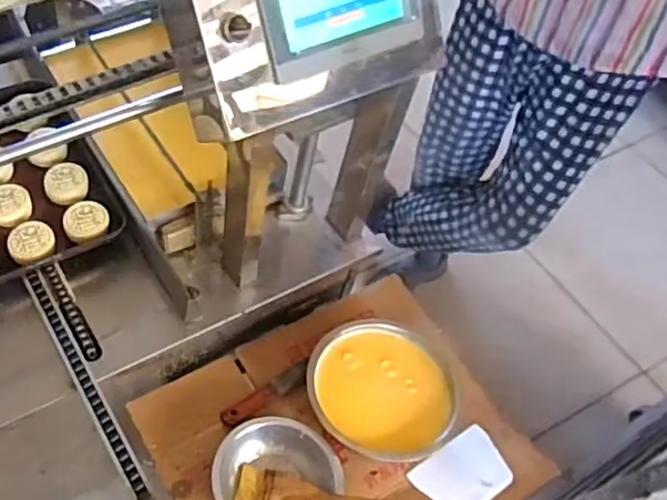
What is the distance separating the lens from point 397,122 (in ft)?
3.00

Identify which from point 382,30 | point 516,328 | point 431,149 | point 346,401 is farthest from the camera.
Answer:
point 516,328

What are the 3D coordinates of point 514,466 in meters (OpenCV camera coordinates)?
(0.268, 0.339, 1.051)

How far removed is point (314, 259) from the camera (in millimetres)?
1085

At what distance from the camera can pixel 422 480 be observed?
0.99 m

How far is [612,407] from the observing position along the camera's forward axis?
1.75m

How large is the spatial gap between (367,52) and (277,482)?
584mm

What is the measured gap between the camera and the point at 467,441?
1.05 metres

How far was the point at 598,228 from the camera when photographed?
1.97 m

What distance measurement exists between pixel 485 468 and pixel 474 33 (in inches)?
29.91

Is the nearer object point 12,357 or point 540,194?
point 12,357

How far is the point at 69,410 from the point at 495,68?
3.291 ft

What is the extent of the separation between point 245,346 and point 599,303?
1240 millimetres

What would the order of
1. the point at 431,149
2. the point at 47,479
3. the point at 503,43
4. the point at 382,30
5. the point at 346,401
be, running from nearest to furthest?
the point at 382,30, the point at 346,401, the point at 47,479, the point at 503,43, the point at 431,149

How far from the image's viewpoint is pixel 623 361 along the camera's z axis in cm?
184.0

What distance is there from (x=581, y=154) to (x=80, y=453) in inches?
42.25

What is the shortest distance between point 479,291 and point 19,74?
1.27 m

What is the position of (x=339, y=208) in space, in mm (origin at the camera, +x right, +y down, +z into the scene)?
(0, -63, 1084)

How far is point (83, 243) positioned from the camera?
94.4 centimetres

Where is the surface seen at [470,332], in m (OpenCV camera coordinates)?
(0.333, 0.221, 1.767)

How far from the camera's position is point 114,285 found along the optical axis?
95.5 cm

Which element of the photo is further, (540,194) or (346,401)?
(540,194)

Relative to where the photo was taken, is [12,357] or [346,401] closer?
[12,357]
